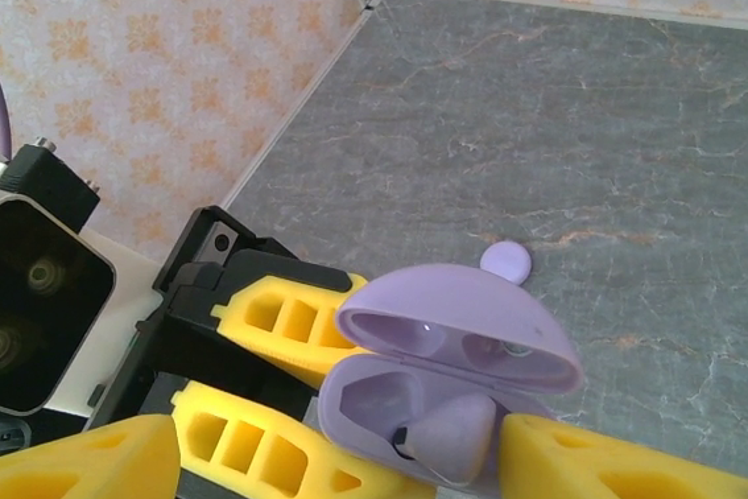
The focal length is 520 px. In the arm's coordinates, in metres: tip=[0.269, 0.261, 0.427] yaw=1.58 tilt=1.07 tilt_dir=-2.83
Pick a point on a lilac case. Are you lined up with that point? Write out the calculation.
Lilac case: pixel (451, 332)
Spot straight below the gripper: (364, 446)
Gap right in the image ≈ 0.021 m
Gap up in the image ≈ 0.018 m
Image right, in the arm's axes = (cos(yaw), sin(yaw)) = (cos(1.58), sin(1.58)) = (-0.009, 1.000)
Image up, in the arm's axes = (-sin(yaw), cos(yaw)) = (-1.000, -0.009)
Move = gap right × image right + gap up × image up = 0.021 × (-0.009, 1.000) + 0.018 × (-1.000, -0.009) = (-0.018, 0.021) m
Goal = tip + move = (0.269, 0.261) + (-0.018, 0.021) = (0.251, 0.282) m
Length of the move = √((-0.018)² + 0.021²) = 0.028 m
Lined up (within 0.02 m)? 0.028 ≥ 0.02, so no
